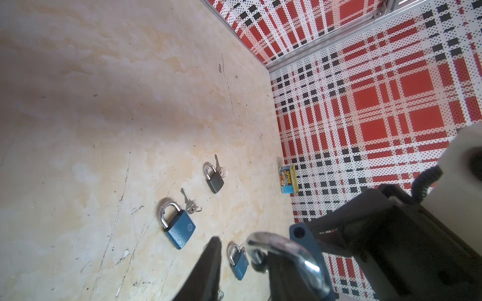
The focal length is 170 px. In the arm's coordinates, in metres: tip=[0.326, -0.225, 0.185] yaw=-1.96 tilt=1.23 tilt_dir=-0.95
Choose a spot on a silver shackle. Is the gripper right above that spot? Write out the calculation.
Silver shackle: at (171, 203)
Going straight down, the gripper lands at: (105, 243)
Gap right in the image ≈ 0.062 m
Gap up in the image ≈ 0.046 m
Image right, in the arm's axes = (cos(yaw), sin(yaw)) = (cos(-1.96), sin(-1.96)) = (-0.379, -0.925)
Image up, in the arm's axes = (-sin(yaw), cos(yaw)) = (0.925, -0.379)
Move = gap right × image right + gap up × image up = 0.062 × (-0.379, -0.925) + 0.046 × (0.925, -0.379) = (0.019, -0.075) m
Goal = tip + move = (0.326, -0.225) + (0.019, -0.075) = (0.345, -0.300) m
Length of the move = √(0.019² + (-0.075)²) = 0.077 m
Lined up (within 0.02 m)? 0.077 ≥ 0.02, so no
